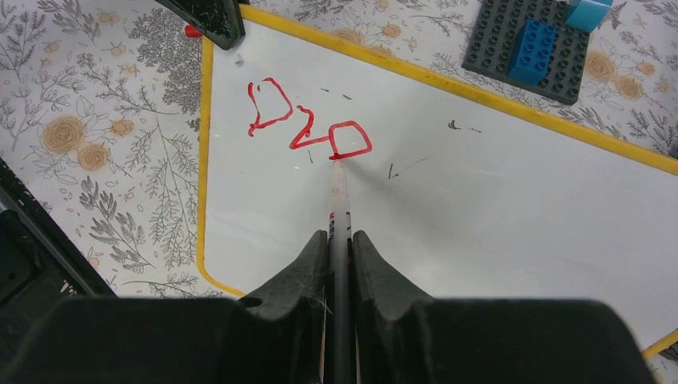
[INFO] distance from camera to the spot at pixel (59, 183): 32.4 centimetres
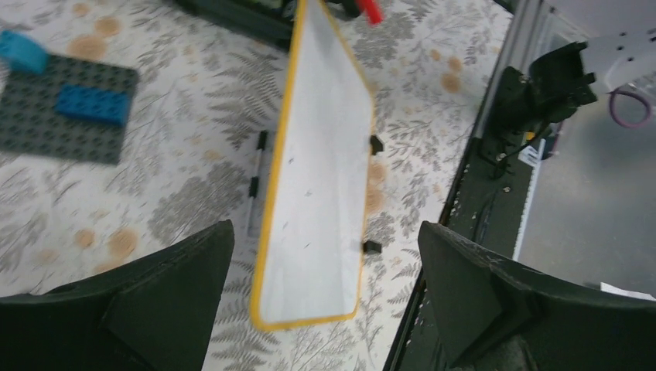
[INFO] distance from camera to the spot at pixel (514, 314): 7.0 centimetres
